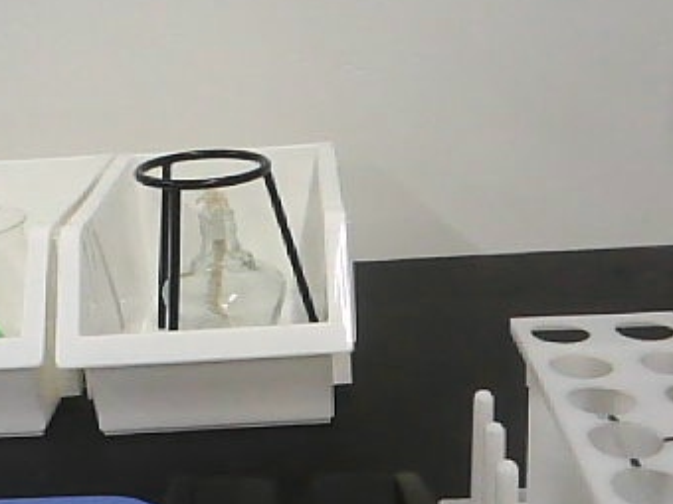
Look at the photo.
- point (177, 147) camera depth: 76.8 centimeters
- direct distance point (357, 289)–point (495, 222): 13.4 centimeters
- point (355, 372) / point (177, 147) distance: 26.7 centimeters
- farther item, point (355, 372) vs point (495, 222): Point (495, 222)
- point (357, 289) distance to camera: 73.6 centimeters
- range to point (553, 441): 39.3 centimeters
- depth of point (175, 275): 55.4 centimeters
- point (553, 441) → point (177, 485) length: 30.8 centimeters
